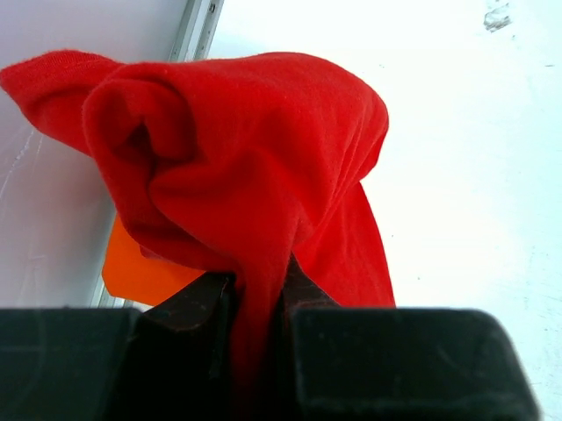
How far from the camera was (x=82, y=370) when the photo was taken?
1.23 inches

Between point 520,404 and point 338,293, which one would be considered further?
point 338,293

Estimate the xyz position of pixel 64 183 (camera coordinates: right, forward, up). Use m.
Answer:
(-0.175, 0.285, 0.025)

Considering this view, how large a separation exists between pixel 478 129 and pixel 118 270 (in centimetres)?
37.7

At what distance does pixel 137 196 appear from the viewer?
0.108 m

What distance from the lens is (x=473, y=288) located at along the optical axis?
1.109 ft

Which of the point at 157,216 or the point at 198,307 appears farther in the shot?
the point at 157,216

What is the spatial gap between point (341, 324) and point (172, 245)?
90 millimetres

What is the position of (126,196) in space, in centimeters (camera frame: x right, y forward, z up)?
(-4.6, 10.7, 0.5)

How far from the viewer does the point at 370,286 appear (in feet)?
0.768

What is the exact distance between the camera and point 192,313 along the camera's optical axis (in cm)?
7.5

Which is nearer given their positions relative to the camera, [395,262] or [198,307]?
[198,307]

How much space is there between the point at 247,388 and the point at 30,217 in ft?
0.803

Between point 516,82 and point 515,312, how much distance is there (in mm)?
229

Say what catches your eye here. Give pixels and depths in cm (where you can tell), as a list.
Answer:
- red t-shirt (255, 149)
- orange t-shirt (133, 267): 32.4 cm

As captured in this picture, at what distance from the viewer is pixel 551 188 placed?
33.7cm

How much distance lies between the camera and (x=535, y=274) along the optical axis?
1.104 ft

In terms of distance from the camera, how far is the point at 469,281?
1.110ft
